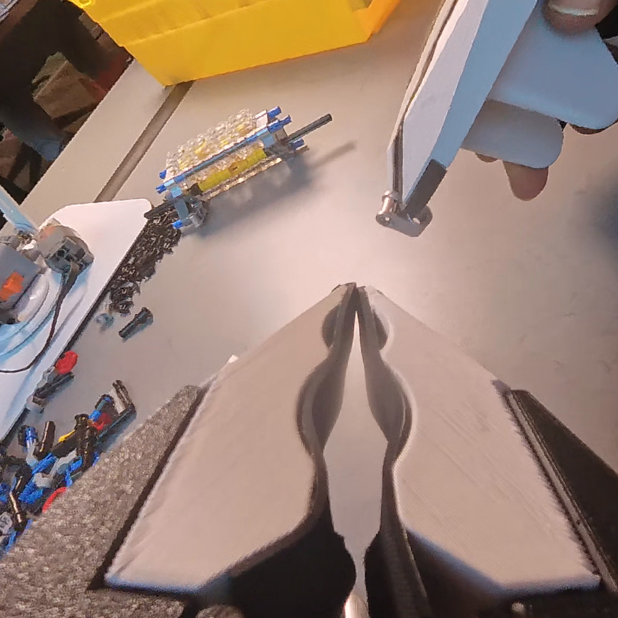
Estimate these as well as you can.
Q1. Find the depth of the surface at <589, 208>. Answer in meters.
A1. The surface at <589, 208> sits 0.213 m from the camera.

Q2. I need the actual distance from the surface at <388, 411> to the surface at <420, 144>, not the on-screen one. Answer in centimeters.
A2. The surface at <420, 144> lies at a distance from the surface at <388, 411> of about 7.9 cm.

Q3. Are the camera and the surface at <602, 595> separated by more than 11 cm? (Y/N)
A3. N

